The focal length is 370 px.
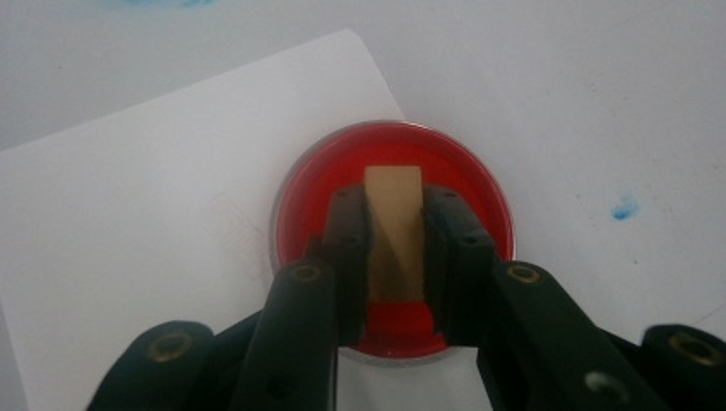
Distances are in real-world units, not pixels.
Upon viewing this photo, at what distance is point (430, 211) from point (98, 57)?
0.14 metres

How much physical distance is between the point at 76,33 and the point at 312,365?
163mm

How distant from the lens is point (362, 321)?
8.0 centimetres

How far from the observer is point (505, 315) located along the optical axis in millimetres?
64

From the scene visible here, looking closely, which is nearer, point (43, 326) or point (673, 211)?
point (43, 326)

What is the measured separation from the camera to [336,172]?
0.403 ft

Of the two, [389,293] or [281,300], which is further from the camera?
[389,293]

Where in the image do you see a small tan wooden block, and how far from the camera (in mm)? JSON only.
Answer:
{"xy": [394, 232], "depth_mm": 95}

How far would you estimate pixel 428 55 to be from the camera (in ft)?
0.51

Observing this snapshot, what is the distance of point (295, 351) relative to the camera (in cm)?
5.5

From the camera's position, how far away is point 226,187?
0.428ft

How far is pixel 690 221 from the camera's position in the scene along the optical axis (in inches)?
5.70

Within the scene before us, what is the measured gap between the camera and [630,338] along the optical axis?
13.0 centimetres

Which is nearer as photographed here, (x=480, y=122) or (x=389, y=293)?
(x=389, y=293)

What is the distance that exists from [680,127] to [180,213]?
7.95 inches

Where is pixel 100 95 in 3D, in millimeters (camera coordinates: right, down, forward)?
(-97, -41, 136)

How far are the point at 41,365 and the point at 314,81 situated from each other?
5.04 inches

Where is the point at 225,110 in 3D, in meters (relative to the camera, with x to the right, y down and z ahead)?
(-0.051, -0.035, 0.138)
